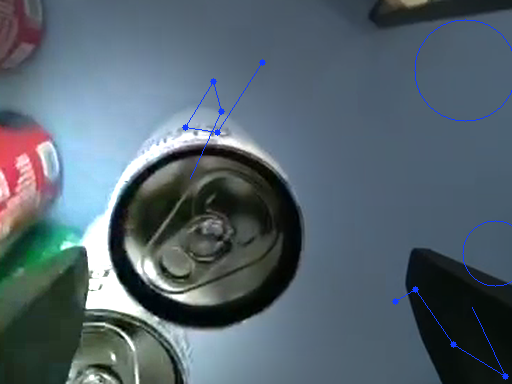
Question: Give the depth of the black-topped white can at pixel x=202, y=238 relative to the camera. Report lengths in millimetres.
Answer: As far as I can tell, the black-topped white can at pixel x=202, y=238 is 130 mm from the camera.

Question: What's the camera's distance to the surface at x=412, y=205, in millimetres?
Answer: In this image, the depth of the surface at x=412, y=205 is roughly 301 mm.

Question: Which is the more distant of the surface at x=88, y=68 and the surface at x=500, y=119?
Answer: Checking the surface at x=88, y=68 against the surface at x=500, y=119, the farther from the camera turns out to be the surface at x=500, y=119.

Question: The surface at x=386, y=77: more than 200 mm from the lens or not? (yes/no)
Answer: Yes

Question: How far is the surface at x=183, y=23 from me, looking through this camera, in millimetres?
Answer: Measured from the camera, the surface at x=183, y=23 is 254 mm away.

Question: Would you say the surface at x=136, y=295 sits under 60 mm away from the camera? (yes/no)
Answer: No

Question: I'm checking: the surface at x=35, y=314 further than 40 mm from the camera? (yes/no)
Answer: Yes

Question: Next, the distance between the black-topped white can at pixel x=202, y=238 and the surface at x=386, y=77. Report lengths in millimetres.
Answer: The distance from the black-topped white can at pixel x=202, y=238 to the surface at x=386, y=77 is 192 mm.

